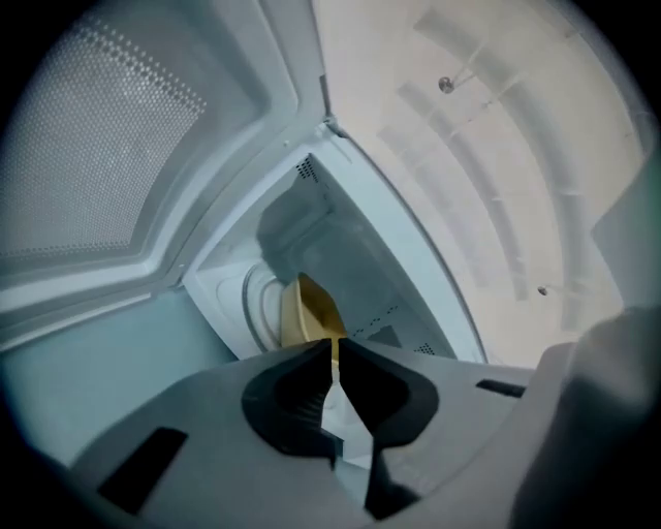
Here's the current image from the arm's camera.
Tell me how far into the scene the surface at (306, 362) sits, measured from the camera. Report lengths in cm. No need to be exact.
Roughly 7 centimeters.
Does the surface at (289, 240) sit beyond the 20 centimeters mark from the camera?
Yes.
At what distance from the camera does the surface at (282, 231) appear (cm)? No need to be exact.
Roughly 32 centimeters.
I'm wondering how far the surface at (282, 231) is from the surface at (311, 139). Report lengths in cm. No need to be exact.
Roughly 23 centimeters.
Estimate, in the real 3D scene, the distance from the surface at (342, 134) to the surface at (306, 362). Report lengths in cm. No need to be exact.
Roughly 16 centimeters.
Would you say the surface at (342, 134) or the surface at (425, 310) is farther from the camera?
The surface at (425, 310).
